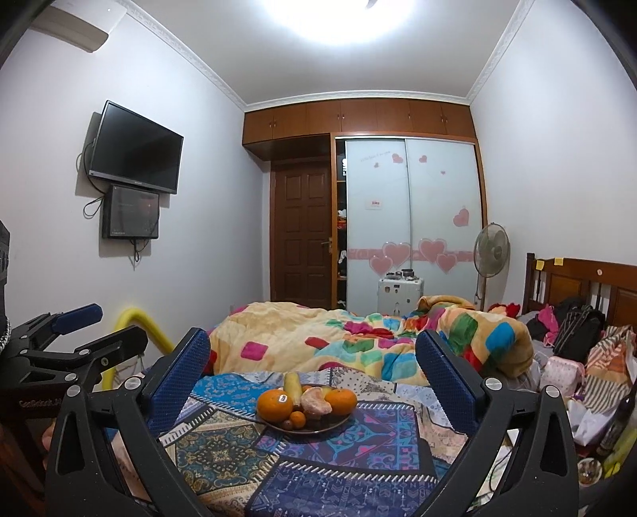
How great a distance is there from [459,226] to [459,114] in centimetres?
124.8

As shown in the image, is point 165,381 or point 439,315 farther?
point 439,315

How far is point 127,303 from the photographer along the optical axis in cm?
114.5

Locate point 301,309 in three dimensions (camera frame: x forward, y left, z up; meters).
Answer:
(1.287, 0.051, -0.242)

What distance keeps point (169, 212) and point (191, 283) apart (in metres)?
0.58

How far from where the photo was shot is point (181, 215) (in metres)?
1.65

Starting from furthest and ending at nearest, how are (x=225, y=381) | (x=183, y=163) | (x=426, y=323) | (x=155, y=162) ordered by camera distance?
(x=183, y=163), (x=155, y=162), (x=426, y=323), (x=225, y=381)

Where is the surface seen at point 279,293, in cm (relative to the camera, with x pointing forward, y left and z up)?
(314.2, 41.0, -38.0)

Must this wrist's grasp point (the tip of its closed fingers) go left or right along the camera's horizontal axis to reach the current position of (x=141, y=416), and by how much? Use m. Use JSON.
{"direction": "left", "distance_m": 0.053}

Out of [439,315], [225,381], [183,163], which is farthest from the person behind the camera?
[183,163]

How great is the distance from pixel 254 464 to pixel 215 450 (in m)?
0.07

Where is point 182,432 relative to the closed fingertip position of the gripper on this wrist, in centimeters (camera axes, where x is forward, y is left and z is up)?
(20.2, 24.1, -27.7)

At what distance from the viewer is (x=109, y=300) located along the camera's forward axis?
3.326ft

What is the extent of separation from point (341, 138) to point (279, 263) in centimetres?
169.3

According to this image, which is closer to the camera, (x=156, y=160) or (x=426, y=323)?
(x=426, y=323)

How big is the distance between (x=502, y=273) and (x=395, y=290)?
998 mm

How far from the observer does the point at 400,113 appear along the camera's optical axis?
2066 mm

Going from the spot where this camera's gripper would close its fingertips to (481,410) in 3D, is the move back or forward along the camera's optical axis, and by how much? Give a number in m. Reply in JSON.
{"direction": "back", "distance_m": 0.071}

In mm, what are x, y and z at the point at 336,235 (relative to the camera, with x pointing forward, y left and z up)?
(2317, -236, 266)

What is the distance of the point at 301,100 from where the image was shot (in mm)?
2264

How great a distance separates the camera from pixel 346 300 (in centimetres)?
238.7

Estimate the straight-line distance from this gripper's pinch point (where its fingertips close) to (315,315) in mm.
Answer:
1136

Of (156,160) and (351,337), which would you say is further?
(156,160)

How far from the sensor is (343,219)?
240.8 centimetres

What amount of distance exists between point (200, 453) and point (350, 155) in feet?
8.21

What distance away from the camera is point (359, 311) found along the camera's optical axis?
2315 mm

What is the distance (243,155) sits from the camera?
100.07 inches
